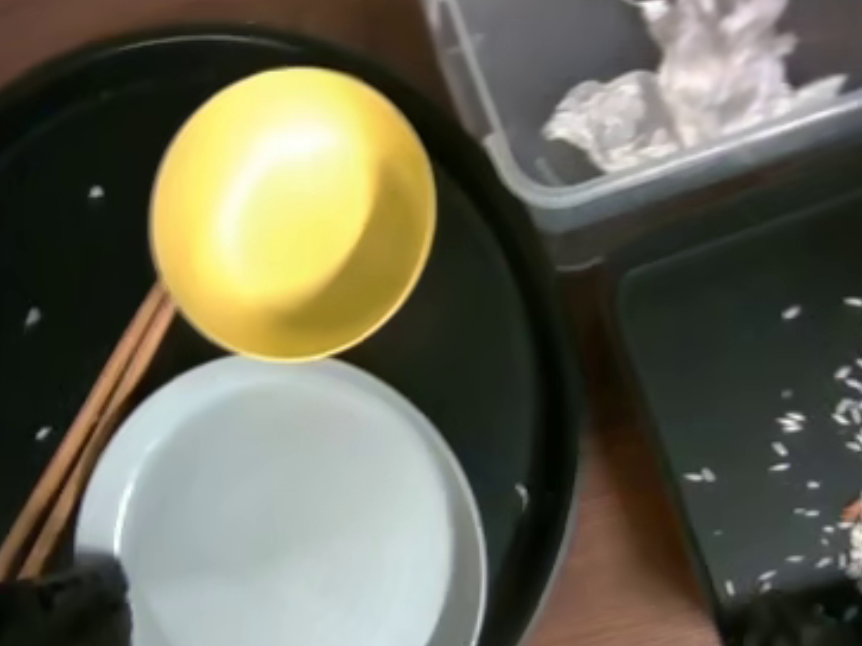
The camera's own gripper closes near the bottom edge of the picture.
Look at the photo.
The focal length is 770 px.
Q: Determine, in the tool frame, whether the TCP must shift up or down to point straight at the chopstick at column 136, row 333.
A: To aim directly at the chopstick at column 136, row 333, the end effector must shift, in its own frame, down.
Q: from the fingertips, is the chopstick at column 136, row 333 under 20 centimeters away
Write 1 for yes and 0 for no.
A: 0
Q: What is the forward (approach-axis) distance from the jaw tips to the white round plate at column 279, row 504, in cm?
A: Still 22.1 centimeters.
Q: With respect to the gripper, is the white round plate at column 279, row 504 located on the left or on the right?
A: Should be left.
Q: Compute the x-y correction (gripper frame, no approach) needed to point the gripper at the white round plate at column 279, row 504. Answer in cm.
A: Move the gripper 7.2 centimeters left and 14.4 centimeters down.
